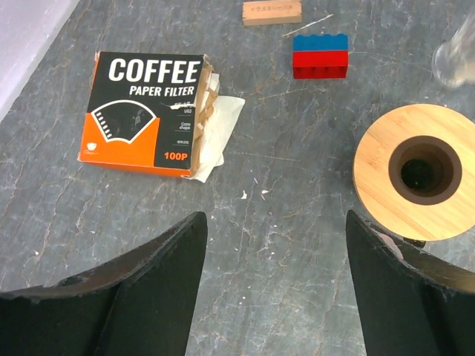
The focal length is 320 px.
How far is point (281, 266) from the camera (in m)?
0.369
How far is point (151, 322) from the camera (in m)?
0.084
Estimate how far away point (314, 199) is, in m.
0.376
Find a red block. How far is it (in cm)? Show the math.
Position in the image: (323, 64)
Edges: (292, 65), (347, 64)
Size in pixels = sqrt((347 - 292)^2 + (65 - 64)^2) = 55 px
Real size: about 6.2 cm
Distance = focal length * real size / size in pixels = 320 * 6.2 / 55 = 36.1 cm
